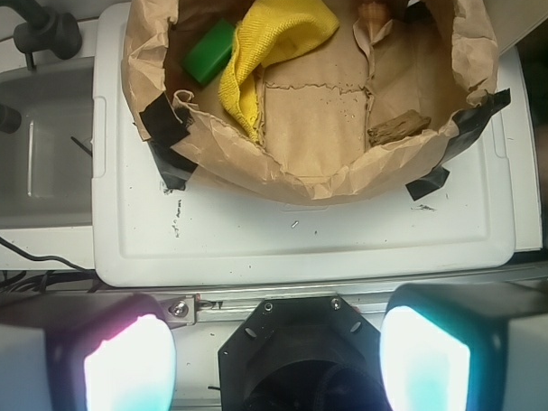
[request] Who's farther from the camera here, the point at x=473, y=252 or the point at x=143, y=83?
[A] the point at x=143, y=83
[B] the point at x=473, y=252
[reply] [B]
[request] please estimate depth for the point at x=537, y=139
[A] 16.5 centimeters
[B] 54.8 centimeters
[C] 30.1 centimeters
[reply] [C]
[request] is the camera less than 11 centimeters away from the point at x=118, y=266
[A] No
[B] Yes
[reply] [A]
[request] depth of the point at x=320, y=23
[A] 16.4 centimeters
[B] 28.3 centimeters
[reply] [B]
[request] what depth is the point at x=46, y=247 at
[A] 15.5 centimeters
[B] 27.7 centimeters
[reply] [B]
[request] Judging from the image, how far is the point at x=118, y=266 from the point at x=473, y=252?
[A] 19.5 centimeters
[B] 34.2 centimeters
[reply] [B]
[request] What's the length of the vector from the point at x=46, y=247 to the point at x=320, y=23?
[A] 34.7 centimeters
[B] 20.5 centimeters
[reply] [A]
[request] At what distance from the camera does the point at x=302, y=42 appear?
[A] 47.3 centimeters
[B] 29.2 centimeters
[reply] [B]
